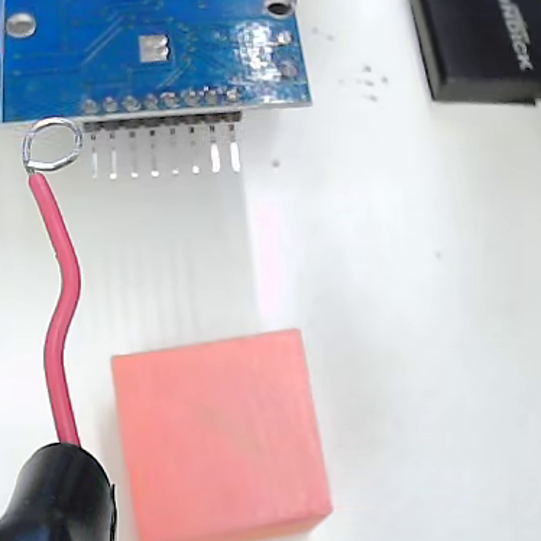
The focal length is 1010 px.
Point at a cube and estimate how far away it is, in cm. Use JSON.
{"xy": [219, 437], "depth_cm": 25.7}
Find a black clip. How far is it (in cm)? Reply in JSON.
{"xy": [486, 36], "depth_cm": 34.0}
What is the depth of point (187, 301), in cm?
32.0
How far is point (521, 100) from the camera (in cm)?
34.6
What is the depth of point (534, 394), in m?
0.307
